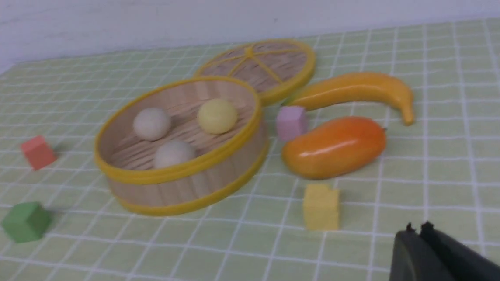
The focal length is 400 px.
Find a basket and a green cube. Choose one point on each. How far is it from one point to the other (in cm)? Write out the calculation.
Basket: at (176, 189), depth ~ 45.8 cm
Green cube: at (25, 223), depth ~ 49.2 cm
Difference in the image plane ~ 19.9 cm
Depth difference = 49.2 - 45.8 = 3.4 cm
Straight-line distance = sqrt(difference in the image plane**2 + depth difference**2) = sqrt(19.9**2 + 3.4**2) = 20.2 cm
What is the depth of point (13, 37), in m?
1.000
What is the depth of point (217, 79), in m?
0.598
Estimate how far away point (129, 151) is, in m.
0.543
